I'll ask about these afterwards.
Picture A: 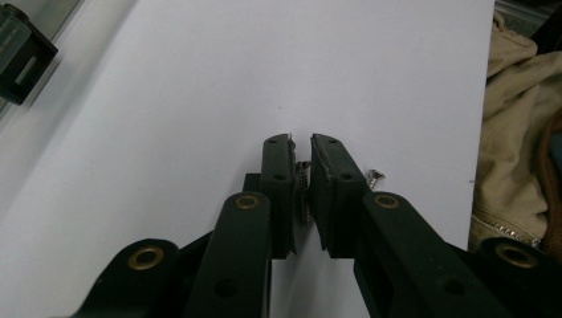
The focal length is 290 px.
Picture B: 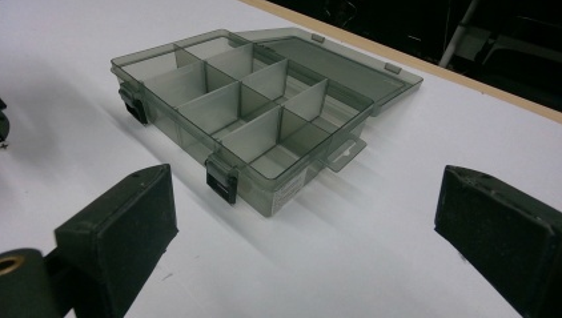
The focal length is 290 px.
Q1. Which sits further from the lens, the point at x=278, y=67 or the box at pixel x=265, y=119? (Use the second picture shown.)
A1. point at x=278, y=67

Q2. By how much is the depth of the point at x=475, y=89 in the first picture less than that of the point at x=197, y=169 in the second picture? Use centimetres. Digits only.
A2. 8.9

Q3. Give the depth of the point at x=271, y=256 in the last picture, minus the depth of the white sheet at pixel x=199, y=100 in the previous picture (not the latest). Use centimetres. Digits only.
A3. 5.8

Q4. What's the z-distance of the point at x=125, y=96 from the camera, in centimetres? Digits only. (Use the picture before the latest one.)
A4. 11.8

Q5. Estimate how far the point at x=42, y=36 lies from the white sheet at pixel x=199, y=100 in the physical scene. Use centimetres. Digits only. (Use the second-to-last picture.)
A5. 6.0

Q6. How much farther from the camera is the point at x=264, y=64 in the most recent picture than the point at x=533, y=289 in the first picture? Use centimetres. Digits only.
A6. 25.8

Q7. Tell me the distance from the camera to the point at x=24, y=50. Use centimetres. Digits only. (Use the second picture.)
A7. 32.9

